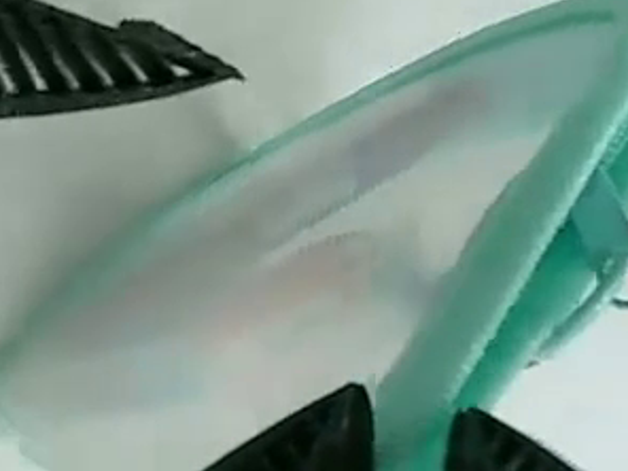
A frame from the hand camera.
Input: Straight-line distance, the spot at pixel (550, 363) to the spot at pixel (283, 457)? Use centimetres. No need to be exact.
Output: 24 cm
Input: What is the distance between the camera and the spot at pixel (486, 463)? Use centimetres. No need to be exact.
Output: 12 cm
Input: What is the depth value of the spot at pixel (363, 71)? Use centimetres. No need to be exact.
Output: 31 cm
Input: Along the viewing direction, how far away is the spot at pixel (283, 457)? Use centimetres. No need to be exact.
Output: 12 cm
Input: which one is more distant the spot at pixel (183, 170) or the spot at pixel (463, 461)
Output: the spot at pixel (183, 170)
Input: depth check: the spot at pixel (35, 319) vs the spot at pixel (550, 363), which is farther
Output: the spot at pixel (550, 363)
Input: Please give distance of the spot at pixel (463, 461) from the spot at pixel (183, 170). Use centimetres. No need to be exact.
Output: 19 cm
